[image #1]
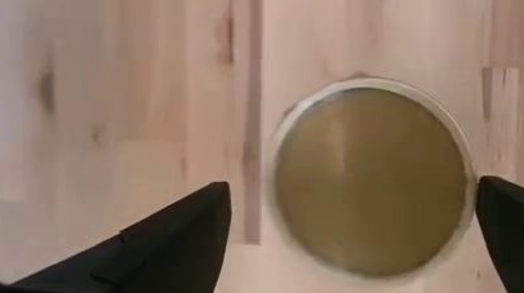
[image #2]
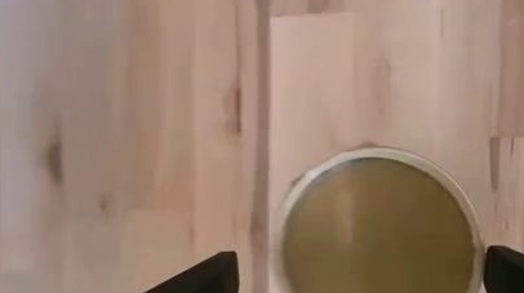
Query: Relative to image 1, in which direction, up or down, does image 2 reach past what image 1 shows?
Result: up
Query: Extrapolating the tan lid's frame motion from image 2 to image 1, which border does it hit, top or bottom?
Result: top
